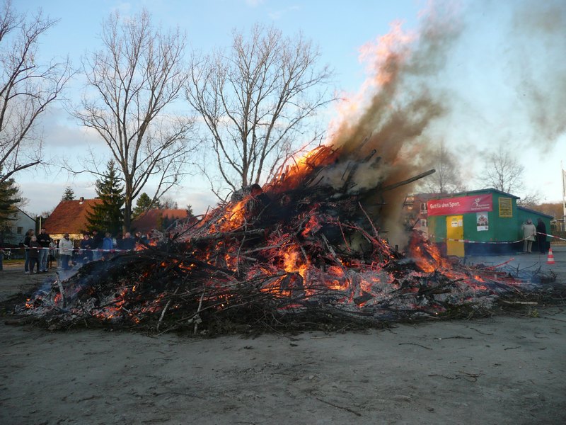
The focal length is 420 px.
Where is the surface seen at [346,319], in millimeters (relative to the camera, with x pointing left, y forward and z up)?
(-862, 5746, -1449)

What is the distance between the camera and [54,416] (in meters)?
2.99

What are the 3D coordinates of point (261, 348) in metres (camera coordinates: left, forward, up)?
(0.24, 4.68, -1.51)

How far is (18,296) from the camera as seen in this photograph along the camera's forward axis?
8000 millimetres

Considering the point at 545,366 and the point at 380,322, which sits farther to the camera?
the point at 380,322

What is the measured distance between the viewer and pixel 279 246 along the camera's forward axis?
25.7ft

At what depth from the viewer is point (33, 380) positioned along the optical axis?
148 inches

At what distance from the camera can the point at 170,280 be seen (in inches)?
255

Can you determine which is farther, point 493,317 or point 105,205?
point 105,205

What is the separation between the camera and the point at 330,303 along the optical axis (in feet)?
20.4

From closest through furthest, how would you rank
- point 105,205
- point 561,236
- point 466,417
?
point 466,417 < point 561,236 < point 105,205

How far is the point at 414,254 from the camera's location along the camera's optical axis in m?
9.59

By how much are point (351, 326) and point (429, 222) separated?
16984mm

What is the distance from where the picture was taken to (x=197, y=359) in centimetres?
430

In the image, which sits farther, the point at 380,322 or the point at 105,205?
the point at 105,205

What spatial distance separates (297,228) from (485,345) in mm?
4345

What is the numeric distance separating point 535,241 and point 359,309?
1840cm

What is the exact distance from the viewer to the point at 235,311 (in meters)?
5.75

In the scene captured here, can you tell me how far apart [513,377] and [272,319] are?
291 centimetres

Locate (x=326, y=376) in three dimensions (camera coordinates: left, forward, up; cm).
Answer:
(-38, 373, -145)

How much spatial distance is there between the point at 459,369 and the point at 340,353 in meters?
1.16

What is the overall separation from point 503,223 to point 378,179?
41.3 ft

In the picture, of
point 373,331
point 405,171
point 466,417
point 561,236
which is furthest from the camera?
point 561,236
